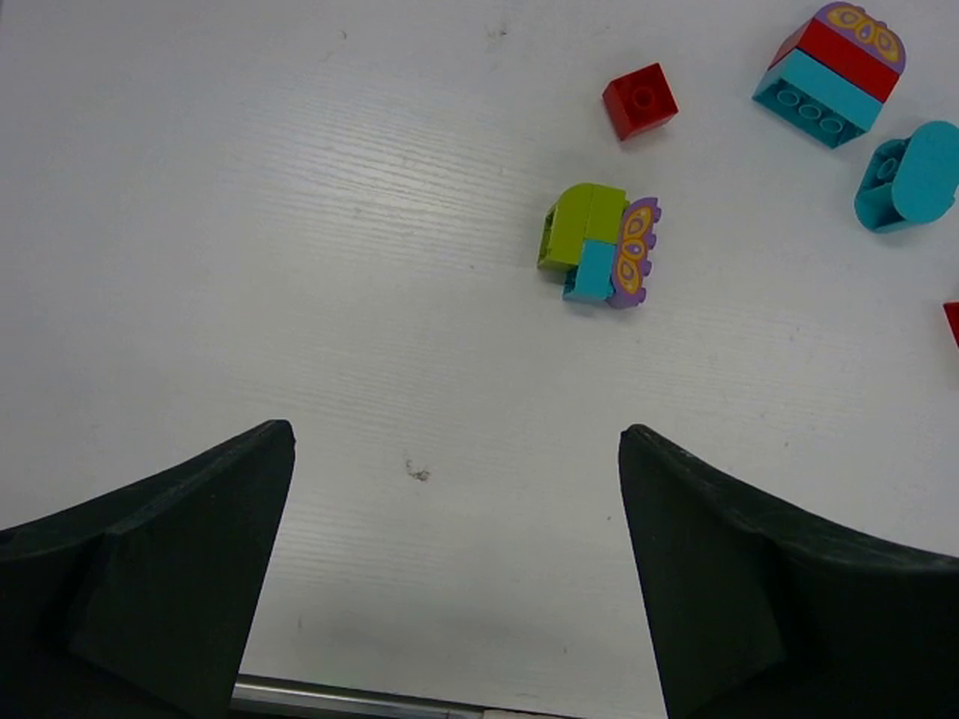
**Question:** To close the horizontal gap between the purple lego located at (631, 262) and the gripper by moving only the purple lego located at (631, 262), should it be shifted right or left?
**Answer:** left

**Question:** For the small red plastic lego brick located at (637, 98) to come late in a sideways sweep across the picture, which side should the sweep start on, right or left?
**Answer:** left

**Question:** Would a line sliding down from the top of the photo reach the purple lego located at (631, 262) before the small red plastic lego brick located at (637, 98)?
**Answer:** no

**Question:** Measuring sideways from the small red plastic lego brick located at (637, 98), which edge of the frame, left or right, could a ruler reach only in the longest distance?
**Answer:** left

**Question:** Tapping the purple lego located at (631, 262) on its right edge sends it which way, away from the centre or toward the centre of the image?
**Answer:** toward the centre

